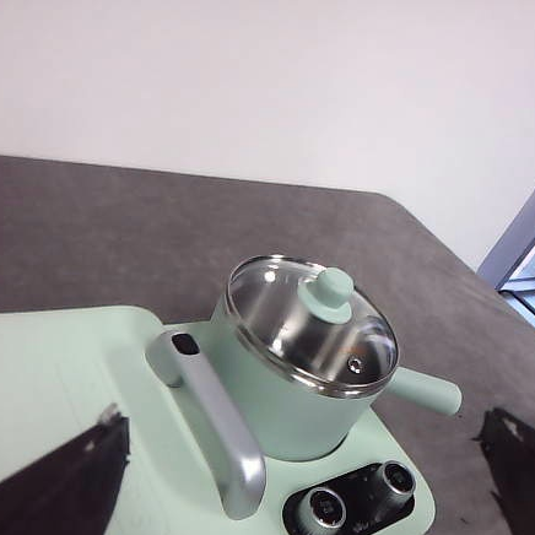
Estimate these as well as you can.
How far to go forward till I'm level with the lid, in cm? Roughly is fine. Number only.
30
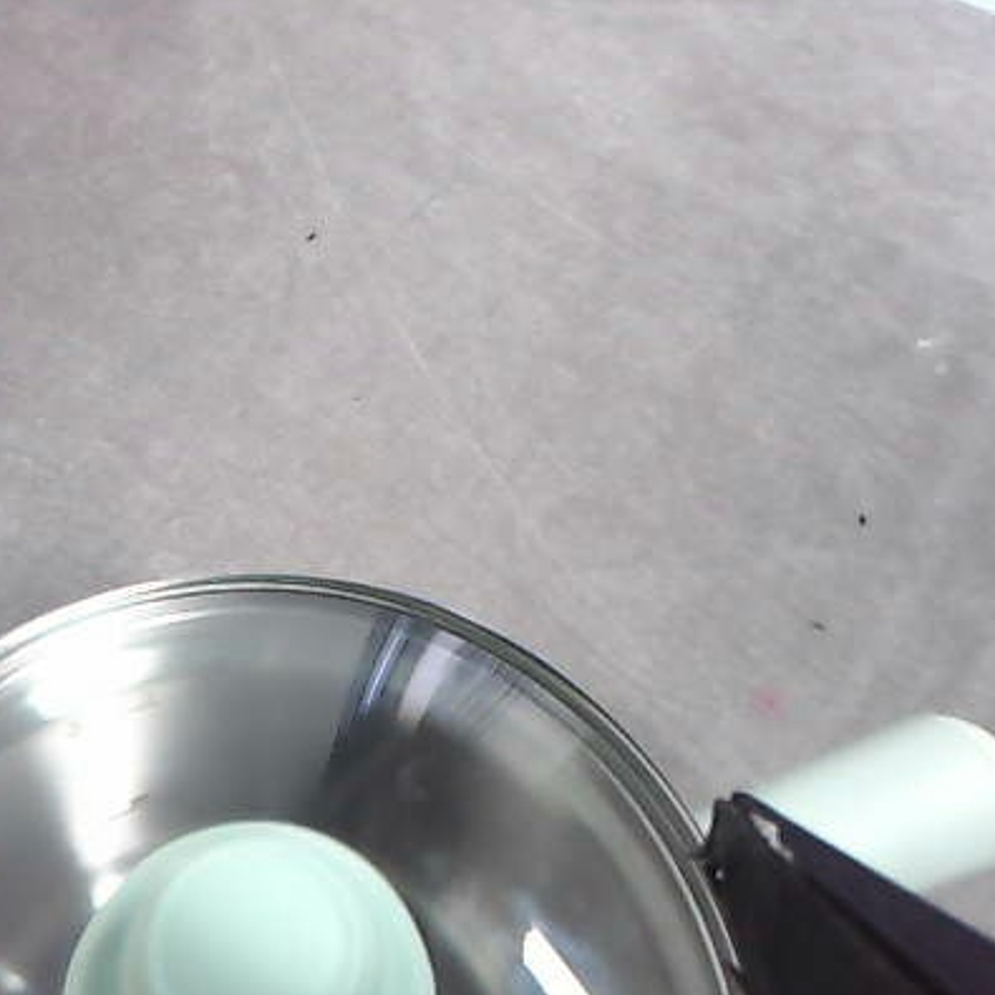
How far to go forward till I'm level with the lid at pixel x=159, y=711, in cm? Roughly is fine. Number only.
7
